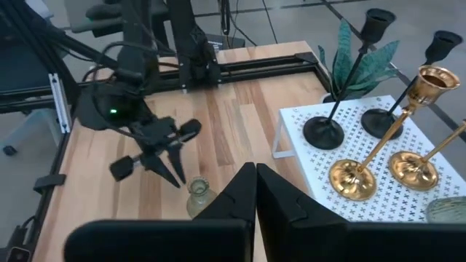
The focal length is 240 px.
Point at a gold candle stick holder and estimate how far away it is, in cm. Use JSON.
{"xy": [352, 177], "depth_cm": 34.4}
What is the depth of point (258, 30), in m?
2.570
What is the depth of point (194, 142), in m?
0.591
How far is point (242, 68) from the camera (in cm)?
75.8
